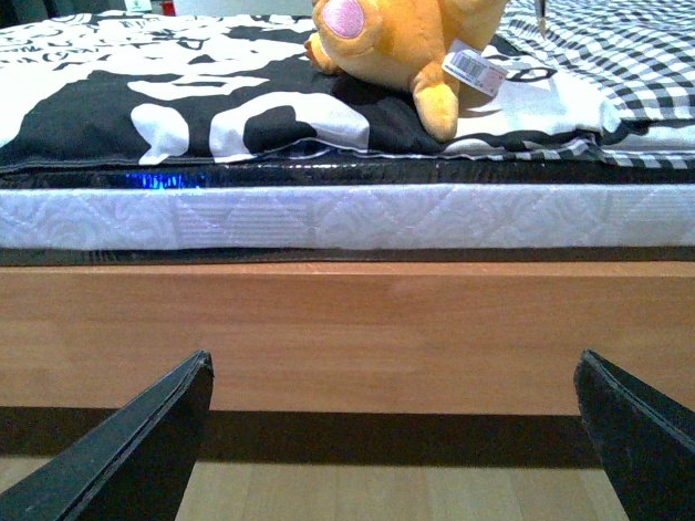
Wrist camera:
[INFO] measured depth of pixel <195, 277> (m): 0.34
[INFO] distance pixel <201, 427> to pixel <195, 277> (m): 0.27
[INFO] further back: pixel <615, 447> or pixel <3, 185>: pixel <3, 185>
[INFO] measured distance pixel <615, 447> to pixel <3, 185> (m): 0.40
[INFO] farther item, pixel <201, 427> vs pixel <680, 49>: pixel <680, 49>
